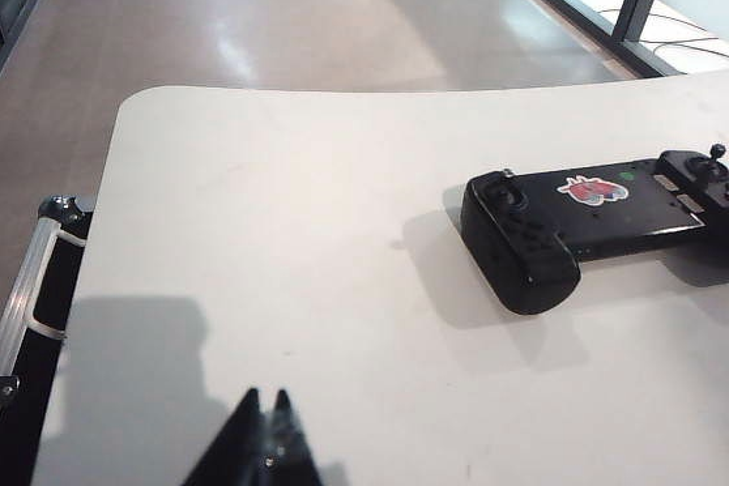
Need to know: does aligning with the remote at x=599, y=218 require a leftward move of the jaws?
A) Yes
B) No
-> B) No
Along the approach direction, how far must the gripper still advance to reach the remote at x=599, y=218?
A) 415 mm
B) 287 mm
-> B) 287 mm
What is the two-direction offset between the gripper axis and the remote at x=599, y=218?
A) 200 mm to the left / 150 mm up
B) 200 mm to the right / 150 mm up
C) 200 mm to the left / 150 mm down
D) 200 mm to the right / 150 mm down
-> D) 200 mm to the right / 150 mm down
